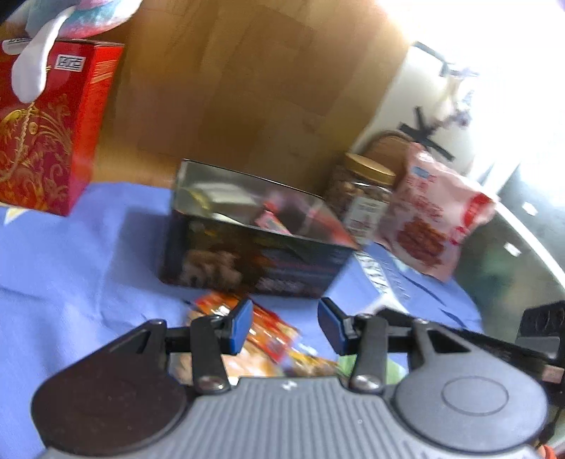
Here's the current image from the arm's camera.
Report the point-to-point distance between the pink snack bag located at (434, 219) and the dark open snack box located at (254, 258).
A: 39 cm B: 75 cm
A
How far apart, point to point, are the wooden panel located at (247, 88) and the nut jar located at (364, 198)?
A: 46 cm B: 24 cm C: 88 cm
B
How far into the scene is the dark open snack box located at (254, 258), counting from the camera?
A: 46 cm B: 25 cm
B
